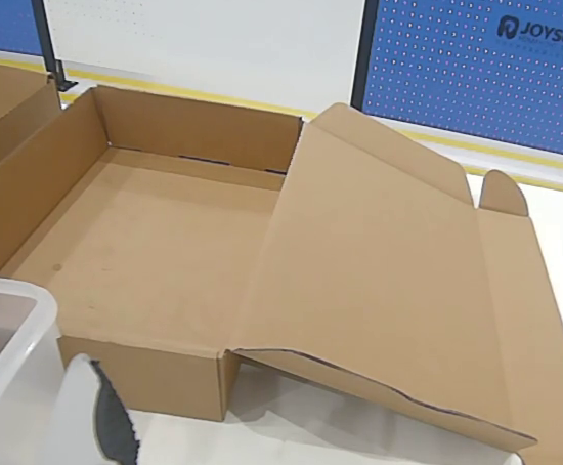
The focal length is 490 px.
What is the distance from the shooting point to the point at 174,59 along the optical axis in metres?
2.589

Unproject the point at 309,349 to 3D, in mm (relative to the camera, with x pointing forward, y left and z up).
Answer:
(289, -17, -70)

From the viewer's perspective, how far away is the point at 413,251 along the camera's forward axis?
1.351 ft

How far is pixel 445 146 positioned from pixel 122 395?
97.05 inches

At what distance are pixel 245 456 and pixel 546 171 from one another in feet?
8.517

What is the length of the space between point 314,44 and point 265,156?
2.011m

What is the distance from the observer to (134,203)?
1.634 ft

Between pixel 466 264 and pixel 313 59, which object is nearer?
pixel 466 264

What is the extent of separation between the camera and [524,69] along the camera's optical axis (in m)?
2.230

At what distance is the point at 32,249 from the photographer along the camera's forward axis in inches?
17.29

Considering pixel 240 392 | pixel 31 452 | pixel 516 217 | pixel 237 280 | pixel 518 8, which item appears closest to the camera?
pixel 31 452

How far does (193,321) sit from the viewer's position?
14.95 inches

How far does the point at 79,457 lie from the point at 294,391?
25.4 centimetres

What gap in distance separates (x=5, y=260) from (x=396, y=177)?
0.353 m

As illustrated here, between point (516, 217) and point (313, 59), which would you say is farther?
point (313, 59)

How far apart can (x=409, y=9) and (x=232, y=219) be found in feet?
6.753

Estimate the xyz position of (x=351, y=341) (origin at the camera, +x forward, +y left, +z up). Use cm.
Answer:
(30.5, -4.4, -6.9)

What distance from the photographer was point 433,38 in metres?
2.263

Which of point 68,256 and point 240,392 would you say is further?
point 68,256

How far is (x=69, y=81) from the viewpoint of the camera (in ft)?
8.860

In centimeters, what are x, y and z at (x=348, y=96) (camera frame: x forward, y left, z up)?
(250.1, -33.2, 64.6)

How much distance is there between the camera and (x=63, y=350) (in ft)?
0.942

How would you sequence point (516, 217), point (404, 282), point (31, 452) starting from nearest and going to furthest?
1. point (31, 452)
2. point (404, 282)
3. point (516, 217)
